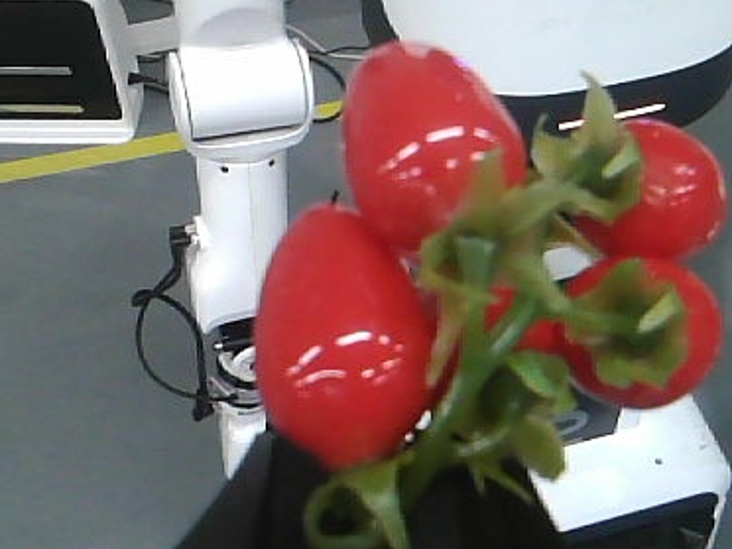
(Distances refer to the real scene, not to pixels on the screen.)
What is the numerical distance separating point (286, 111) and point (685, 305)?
0.606 m

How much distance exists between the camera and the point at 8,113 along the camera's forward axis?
75.71 inches

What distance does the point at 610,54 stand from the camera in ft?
2.051

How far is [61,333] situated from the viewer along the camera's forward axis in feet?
5.309

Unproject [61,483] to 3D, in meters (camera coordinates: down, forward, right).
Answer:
(0.301, 1.436, -0.440)

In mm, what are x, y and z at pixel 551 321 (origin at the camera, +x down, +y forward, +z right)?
(5, 96, 18)

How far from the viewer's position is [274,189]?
2.464 feet

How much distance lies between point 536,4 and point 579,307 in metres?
0.527

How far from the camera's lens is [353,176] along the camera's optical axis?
0.107 meters

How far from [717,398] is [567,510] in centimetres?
53.9

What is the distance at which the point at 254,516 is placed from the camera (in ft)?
0.307

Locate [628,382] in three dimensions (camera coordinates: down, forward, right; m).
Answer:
(0.011, 0.102, 0.027)

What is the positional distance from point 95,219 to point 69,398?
1.290 ft

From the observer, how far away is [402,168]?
99 mm

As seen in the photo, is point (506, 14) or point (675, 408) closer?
point (506, 14)

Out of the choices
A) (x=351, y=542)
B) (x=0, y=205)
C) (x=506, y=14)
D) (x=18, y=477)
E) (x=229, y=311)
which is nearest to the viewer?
(x=351, y=542)

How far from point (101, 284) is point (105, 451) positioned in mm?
337

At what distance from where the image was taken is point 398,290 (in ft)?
0.323

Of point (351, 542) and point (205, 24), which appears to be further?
point (205, 24)

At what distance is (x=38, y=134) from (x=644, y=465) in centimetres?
139.3

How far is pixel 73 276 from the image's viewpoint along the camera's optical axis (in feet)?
5.587

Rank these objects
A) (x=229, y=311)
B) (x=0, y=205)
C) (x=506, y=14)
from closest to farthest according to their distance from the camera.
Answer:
(x=506, y=14) → (x=229, y=311) → (x=0, y=205)
